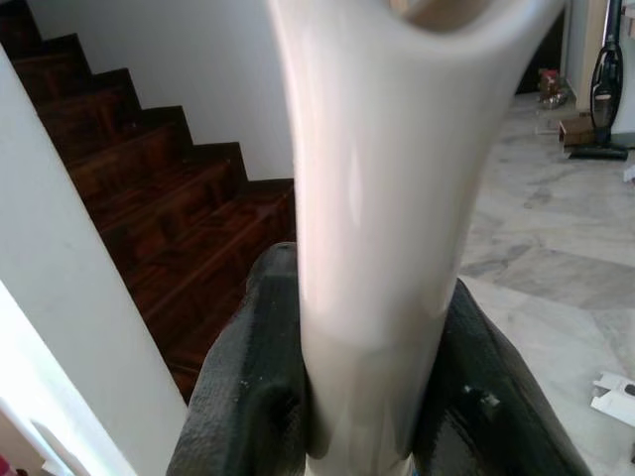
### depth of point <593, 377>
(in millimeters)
988 mm

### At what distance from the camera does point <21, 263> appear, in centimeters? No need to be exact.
56 cm

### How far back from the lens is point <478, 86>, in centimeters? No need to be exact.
5 cm

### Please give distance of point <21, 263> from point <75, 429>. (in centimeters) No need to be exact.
38 cm

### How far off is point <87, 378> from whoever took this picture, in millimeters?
650 mm

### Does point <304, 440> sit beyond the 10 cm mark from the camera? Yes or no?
no

